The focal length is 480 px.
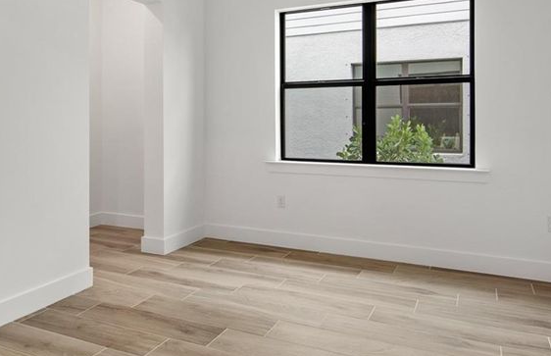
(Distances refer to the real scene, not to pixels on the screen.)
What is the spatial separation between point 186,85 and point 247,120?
24.3 inches

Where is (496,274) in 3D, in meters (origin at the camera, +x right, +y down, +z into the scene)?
(1.55, 0.66, 3.48)

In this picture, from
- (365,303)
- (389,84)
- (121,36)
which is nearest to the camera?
(365,303)

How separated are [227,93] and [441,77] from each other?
1842 millimetres

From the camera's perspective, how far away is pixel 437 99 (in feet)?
12.1

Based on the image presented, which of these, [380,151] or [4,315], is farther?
[380,151]

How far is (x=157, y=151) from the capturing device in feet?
13.0

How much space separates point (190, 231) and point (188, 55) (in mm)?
1563

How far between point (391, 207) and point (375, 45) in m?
1.32

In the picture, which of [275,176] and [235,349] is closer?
[235,349]

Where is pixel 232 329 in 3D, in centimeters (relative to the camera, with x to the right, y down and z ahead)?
(-22, 78, 262)

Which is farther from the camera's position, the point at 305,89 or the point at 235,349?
the point at 305,89

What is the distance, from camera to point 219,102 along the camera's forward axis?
436 cm

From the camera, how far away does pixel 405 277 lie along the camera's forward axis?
344 cm

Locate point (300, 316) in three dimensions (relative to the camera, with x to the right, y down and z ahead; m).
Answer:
(0.14, 0.76, 2.80)

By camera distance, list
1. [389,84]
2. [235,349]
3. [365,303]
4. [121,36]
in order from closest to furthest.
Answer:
1. [235,349]
2. [365,303]
3. [389,84]
4. [121,36]

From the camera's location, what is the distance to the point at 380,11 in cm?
380

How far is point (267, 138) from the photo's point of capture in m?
4.19

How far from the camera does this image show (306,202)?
4111mm

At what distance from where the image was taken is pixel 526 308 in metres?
2.89

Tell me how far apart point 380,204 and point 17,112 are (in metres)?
2.62

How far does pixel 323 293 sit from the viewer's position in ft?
10.3

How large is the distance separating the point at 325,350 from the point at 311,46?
2.62 metres
